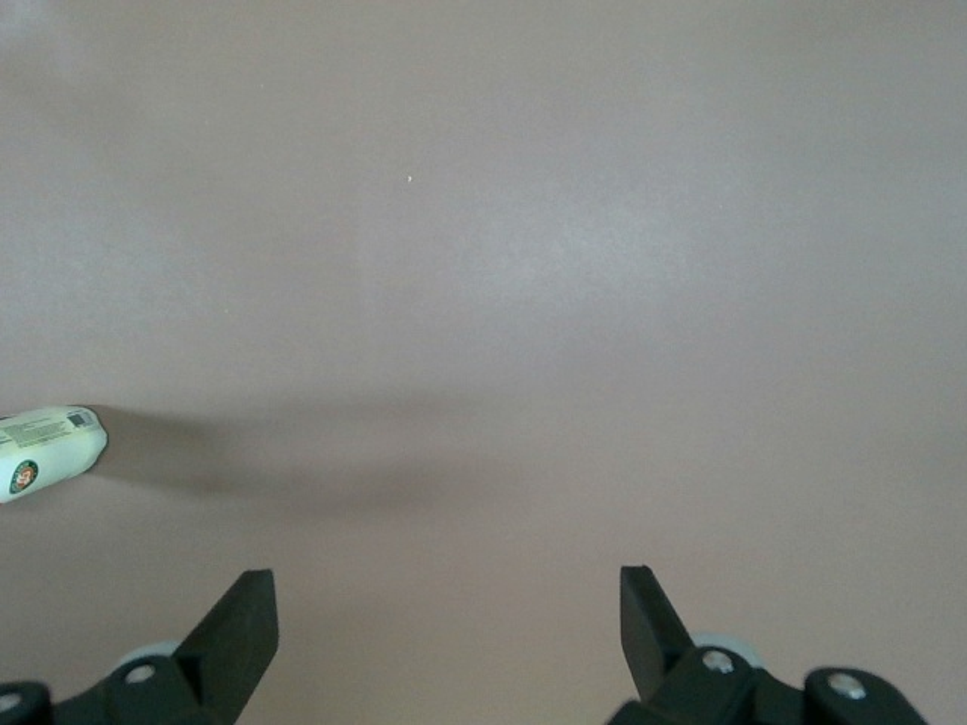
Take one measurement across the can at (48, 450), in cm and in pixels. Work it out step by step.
True span ≈ 7.4 cm
Opposite edges: (38, 408), (57, 482)
Span in the image = sqrt((57 - 38)^2 + (482 - 408)^2) = 76 px
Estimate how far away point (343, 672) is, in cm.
63.3
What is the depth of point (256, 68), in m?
0.57
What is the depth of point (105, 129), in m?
0.58
